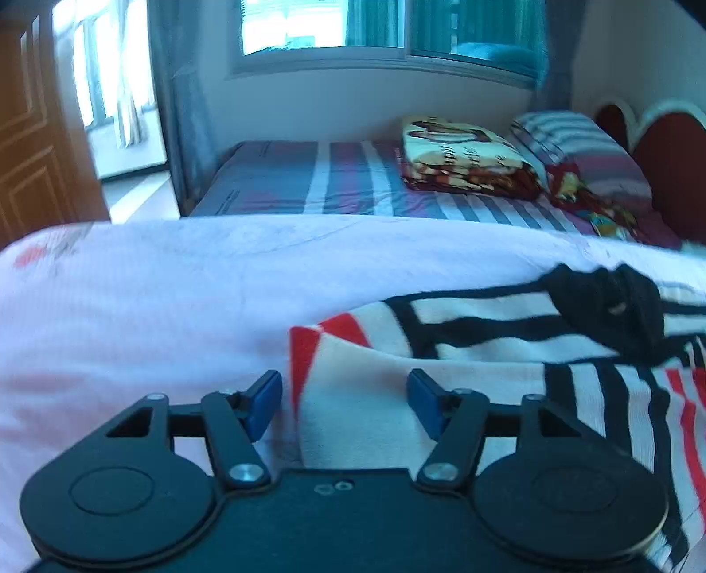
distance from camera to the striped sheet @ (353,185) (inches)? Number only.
40.3
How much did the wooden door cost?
Can't tell from the photo.
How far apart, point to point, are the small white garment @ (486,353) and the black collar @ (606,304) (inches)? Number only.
5.1
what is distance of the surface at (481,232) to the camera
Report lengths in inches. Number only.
10.6
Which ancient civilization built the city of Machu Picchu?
The Inca civilization built Machu Picchu.
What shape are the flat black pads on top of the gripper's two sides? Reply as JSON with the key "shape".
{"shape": "round"}
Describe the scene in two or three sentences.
A black gripper with two jaws is positioned over a pale sheet, where a white garment with black and red stripes is lying. Behind it is a bed with a striped cover, a folded patterned blanket and a striped pillow. A window with teal curtains is on the back wall, and a brown door stands on the left.
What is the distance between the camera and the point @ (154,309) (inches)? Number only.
7.4
